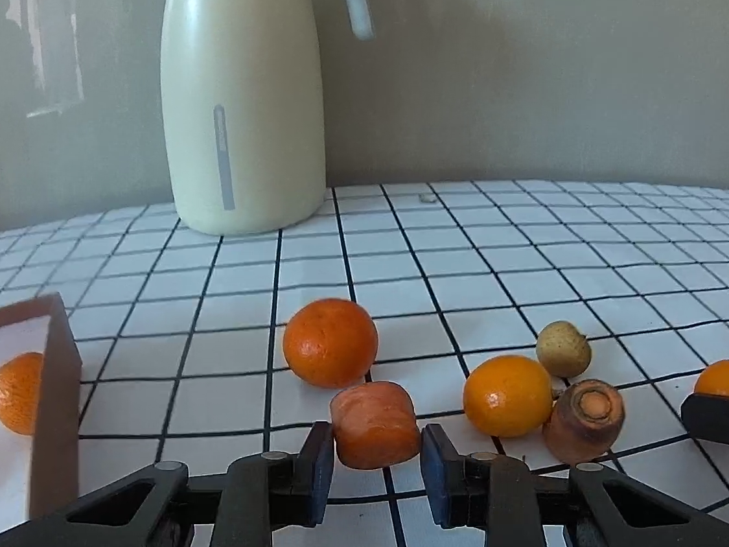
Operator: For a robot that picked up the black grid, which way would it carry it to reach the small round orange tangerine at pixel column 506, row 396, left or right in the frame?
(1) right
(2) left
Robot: (2)
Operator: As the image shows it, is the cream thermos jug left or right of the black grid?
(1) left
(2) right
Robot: (1)
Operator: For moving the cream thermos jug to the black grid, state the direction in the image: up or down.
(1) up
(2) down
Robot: (2)
